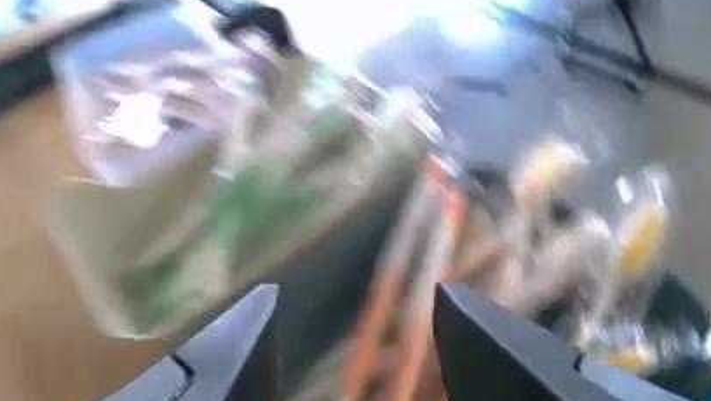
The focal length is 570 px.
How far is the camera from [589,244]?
0.739 feet

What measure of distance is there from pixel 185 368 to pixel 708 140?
5.908 feet

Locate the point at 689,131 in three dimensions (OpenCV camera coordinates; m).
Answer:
(0.909, -0.188, 1.614)

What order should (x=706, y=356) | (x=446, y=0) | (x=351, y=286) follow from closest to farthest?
(x=706, y=356) → (x=351, y=286) → (x=446, y=0)

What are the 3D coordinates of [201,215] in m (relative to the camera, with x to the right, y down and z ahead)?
(-0.092, 0.009, 0.331)

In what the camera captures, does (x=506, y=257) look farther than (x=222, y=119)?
No

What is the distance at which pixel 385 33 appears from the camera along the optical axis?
2.129m

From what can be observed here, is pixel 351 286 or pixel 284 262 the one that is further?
pixel 351 286

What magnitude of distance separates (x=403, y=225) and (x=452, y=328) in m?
0.173

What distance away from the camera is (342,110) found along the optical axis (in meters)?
0.343

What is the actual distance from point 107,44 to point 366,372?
386mm

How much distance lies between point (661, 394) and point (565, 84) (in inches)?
74.42

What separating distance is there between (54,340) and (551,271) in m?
0.296

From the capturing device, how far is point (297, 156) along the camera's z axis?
34.0 centimetres

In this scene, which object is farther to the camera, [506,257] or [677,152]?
[677,152]

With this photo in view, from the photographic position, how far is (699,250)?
135.7 cm

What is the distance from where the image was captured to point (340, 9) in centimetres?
228.9

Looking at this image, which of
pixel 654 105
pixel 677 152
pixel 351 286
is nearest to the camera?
pixel 351 286

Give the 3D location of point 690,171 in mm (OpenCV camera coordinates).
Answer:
(860, -73, 1520)

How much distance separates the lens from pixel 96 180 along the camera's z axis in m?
0.337

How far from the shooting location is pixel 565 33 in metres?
1.975

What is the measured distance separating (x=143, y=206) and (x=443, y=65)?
1.720 meters

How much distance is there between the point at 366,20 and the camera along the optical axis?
2211 mm
